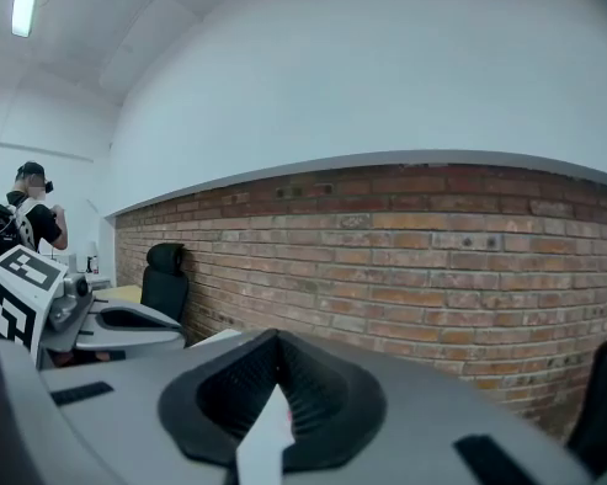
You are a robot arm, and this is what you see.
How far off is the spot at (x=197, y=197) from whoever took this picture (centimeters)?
That's 88.8 cm.

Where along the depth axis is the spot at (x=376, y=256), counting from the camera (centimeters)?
I'd say 56.6 cm.

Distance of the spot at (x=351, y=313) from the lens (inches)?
Estimated at 23.3 in.

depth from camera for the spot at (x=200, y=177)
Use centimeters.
I'd say 68.4 cm.

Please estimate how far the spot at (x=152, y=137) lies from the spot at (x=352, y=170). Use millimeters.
About 1279 mm.

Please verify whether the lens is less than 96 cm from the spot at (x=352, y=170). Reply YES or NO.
YES

